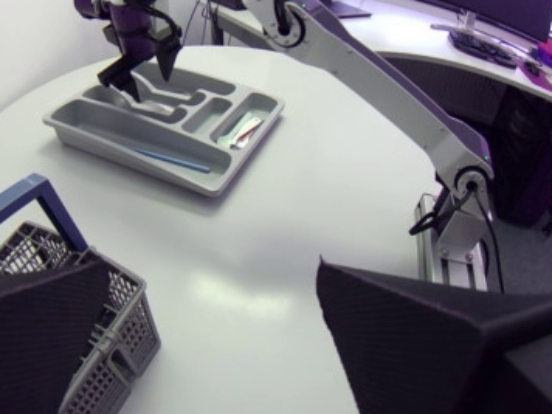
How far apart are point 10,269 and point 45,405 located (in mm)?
254

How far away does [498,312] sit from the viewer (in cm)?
4.9

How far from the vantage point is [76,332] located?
0.253 ft

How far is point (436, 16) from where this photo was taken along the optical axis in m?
1.678

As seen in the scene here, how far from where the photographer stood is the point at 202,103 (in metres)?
0.591

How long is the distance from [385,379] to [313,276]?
35.4cm

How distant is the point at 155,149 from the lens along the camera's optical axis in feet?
1.817

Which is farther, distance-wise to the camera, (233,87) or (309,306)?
(233,87)

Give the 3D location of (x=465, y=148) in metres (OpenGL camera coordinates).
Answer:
(0.218, 0.061, -0.353)

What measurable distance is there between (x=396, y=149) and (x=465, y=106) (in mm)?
1924

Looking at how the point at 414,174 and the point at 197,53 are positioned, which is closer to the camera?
the point at 414,174

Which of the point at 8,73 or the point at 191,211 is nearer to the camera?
the point at 191,211

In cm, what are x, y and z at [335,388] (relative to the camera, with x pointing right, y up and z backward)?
(6.7, -18.6, -32.5)

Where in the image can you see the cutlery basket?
[86,338]

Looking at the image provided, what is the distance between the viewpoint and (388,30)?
124.8 centimetres

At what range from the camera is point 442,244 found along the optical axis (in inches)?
16.41

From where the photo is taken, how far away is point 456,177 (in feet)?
1.208

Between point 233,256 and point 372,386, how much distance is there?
363 mm
